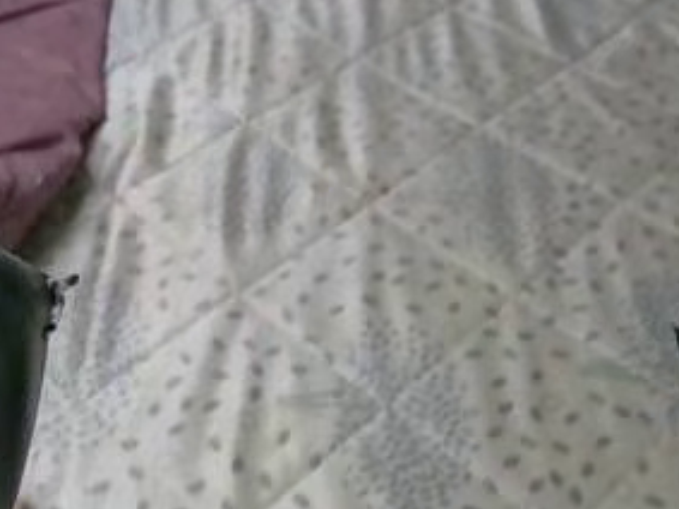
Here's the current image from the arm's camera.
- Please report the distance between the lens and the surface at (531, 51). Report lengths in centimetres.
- 65.3 cm or so.
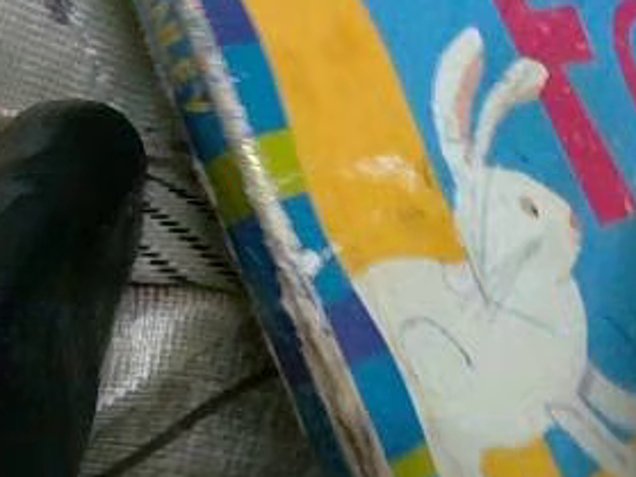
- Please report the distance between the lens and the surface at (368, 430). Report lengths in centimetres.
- 8.6 cm or so.
